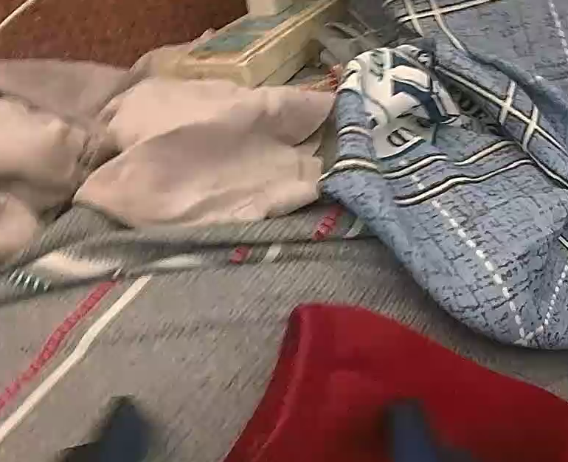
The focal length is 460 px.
- camera depth of the point at (147, 221): 0.150 m.
- distance between the point at (563, 157) and the point at (260, 269): 0.144 m.
- measured depth of the point at (226, 302): 0.140 m.
- measured depth of the point at (114, 329): 0.131 m.
- estimated depth of the point at (504, 316): 0.143 m.
- closest to lens, the point at (563, 157) or the point at (260, 269): The point at (260, 269).
- the point at (237, 402) camera depth: 0.118 m.
- Euclidean distance the point at (504, 316) to the point at (147, 221): 0.127 m.
